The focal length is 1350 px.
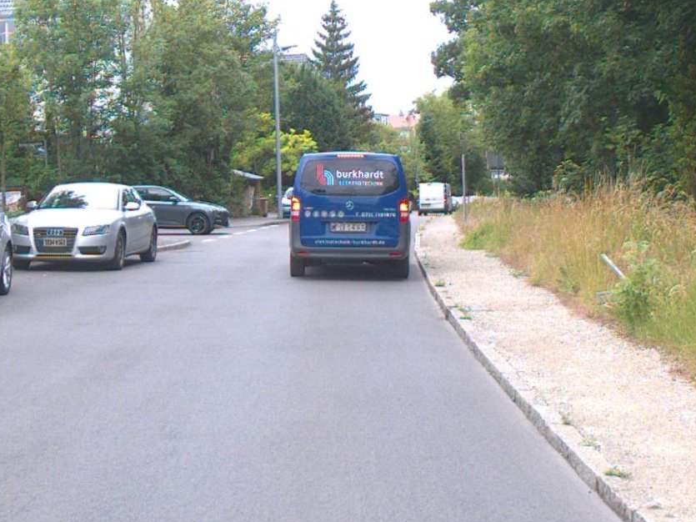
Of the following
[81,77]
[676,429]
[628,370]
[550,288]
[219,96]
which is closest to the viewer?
[676,429]

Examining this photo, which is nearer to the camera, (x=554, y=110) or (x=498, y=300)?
(x=498, y=300)

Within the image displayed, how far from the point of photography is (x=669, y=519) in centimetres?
596

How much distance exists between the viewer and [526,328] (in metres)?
13.1

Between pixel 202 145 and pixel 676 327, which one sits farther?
pixel 202 145

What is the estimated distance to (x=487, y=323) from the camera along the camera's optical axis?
13.6 metres

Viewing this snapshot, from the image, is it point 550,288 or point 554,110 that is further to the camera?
point 554,110

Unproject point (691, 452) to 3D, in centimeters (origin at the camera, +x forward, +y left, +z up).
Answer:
(746, -186, -98)

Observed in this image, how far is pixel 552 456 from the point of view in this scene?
7719mm

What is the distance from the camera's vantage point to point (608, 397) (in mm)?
9257

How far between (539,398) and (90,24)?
4181cm

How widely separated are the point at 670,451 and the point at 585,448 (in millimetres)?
449

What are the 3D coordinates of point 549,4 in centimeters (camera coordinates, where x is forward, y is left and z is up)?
(3413, -510, 620)

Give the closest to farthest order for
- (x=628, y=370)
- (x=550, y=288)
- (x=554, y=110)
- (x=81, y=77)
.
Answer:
(x=628, y=370)
(x=550, y=288)
(x=554, y=110)
(x=81, y=77)

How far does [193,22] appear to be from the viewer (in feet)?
180

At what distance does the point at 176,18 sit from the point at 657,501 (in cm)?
4683

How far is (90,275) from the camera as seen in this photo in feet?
68.7

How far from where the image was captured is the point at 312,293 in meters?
18.0

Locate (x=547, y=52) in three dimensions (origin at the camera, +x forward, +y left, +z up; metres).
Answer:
(36.87, -5.45, 5.45)

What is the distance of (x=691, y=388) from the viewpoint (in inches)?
377

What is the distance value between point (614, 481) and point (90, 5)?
46.6 meters

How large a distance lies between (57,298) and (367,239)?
5250 mm

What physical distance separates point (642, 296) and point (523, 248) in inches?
400
